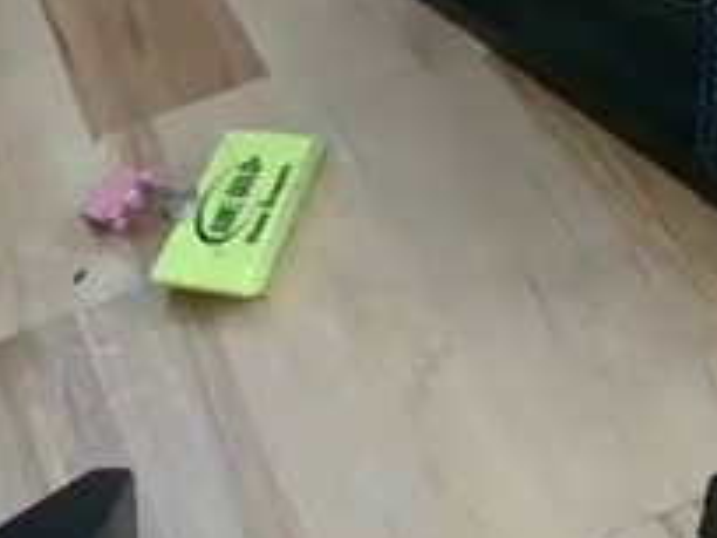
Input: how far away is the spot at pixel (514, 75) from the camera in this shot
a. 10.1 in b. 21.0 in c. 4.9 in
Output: a
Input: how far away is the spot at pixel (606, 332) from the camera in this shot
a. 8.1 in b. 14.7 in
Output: a
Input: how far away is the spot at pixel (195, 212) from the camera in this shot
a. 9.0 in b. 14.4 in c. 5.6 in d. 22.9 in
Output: a
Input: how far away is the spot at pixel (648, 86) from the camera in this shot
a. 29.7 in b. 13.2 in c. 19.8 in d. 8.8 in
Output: d
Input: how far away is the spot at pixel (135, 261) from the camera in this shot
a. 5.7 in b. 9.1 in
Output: b
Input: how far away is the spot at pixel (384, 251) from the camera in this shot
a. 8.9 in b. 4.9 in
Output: a
